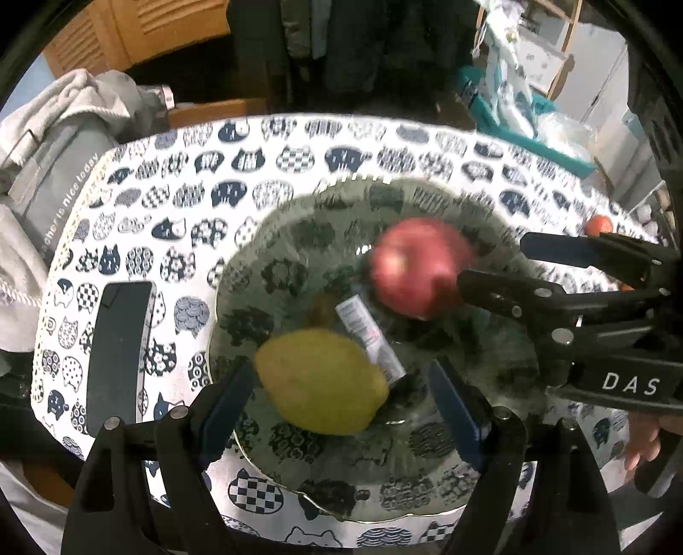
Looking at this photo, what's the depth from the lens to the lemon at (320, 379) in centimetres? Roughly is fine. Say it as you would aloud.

Thirteen centimetres

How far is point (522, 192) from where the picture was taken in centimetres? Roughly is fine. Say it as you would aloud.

Twenty-three centimetres

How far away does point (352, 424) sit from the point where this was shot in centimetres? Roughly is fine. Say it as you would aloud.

Fourteen centimetres

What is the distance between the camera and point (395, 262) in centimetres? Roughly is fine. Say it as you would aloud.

Seventeen centimetres

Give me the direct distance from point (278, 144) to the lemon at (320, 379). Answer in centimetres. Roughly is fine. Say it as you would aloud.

Twenty-five centimetres

